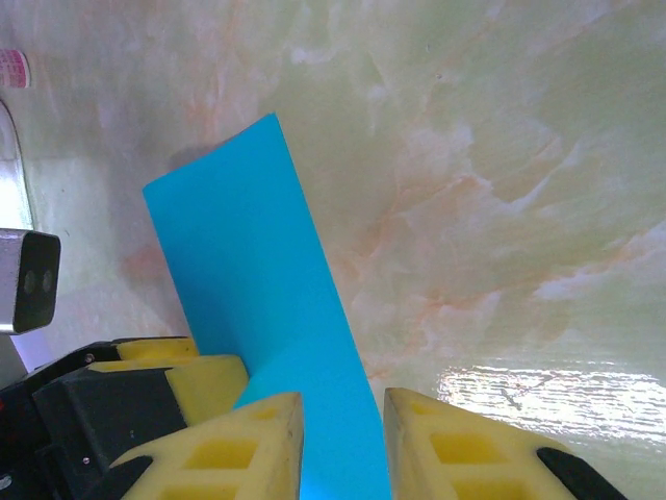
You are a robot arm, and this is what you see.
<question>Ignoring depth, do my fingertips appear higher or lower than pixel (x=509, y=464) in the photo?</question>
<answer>In the photo, the fingertips appear higher than pixel (x=509, y=464).</answer>
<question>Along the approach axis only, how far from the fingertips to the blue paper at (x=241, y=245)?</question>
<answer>0.093 meters in the pointing direction.</answer>
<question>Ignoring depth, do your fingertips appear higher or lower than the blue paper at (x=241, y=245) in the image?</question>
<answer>In the image, the fingertips appear lower than the blue paper at (x=241, y=245).</answer>
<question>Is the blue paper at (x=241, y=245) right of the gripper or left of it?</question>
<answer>I'm going with left.</answer>
